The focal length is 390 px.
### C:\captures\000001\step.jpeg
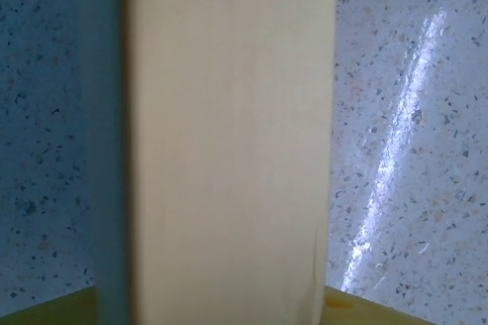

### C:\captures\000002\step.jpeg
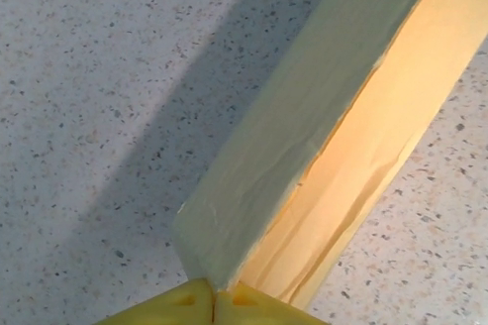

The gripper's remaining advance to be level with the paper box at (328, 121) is 18 mm.
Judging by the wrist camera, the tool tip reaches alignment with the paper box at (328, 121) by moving up.
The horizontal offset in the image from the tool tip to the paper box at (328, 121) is 26 mm right.
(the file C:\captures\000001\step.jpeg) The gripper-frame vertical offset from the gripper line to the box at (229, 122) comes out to 52 mm up.
